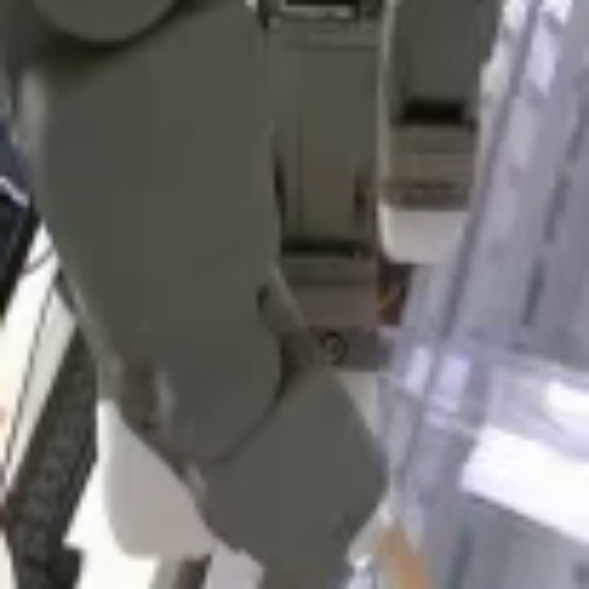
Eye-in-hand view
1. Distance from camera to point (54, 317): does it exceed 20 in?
Yes.
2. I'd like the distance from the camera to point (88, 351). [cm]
Around 80.1 cm.
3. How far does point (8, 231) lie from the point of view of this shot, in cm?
Around 87.4 cm.
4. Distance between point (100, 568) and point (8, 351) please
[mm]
Around 514 mm.
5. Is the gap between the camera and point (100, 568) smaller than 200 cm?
Yes.
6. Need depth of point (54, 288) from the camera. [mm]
Around 992 mm.
